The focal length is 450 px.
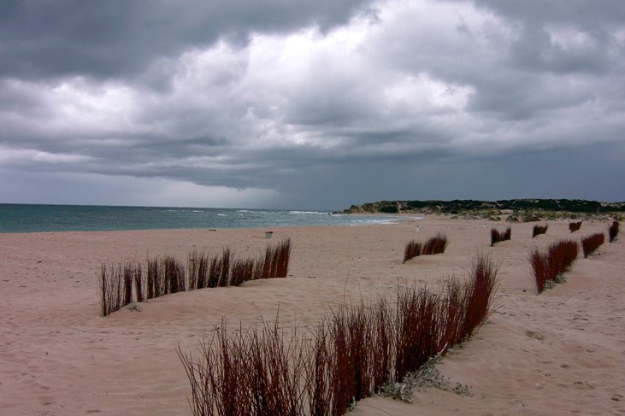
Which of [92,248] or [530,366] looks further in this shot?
[92,248]

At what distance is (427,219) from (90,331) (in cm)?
5364

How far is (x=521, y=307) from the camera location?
8.50 meters

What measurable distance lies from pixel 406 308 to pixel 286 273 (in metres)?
7.21

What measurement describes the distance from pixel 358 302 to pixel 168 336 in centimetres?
356

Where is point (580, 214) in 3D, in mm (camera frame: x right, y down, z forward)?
(34896, 925, 58375)

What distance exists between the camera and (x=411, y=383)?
4080 mm

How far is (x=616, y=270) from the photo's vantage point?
42.3 feet

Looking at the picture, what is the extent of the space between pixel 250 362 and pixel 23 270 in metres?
13.6

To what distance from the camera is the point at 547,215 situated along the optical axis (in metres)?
52.3

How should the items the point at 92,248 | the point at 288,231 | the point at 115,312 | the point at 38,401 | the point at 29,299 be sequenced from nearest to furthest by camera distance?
the point at 38,401 < the point at 115,312 < the point at 29,299 < the point at 92,248 < the point at 288,231

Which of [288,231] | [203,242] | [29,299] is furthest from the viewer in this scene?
[288,231]

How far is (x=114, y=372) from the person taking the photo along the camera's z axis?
4.99 m

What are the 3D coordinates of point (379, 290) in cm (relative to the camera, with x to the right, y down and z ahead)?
(154, 191, 1031)

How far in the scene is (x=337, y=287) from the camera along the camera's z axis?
33.0 feet

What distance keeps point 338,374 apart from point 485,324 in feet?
12.6

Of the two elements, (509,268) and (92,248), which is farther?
(92,248)

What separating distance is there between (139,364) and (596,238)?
19538mm

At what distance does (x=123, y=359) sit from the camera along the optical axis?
5.39m

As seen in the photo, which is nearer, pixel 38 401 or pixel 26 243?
pixel 38 401

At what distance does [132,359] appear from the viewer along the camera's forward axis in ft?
17.6

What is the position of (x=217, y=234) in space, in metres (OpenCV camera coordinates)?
(-6.21, 1.75, 29.06)

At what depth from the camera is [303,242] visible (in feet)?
81.4
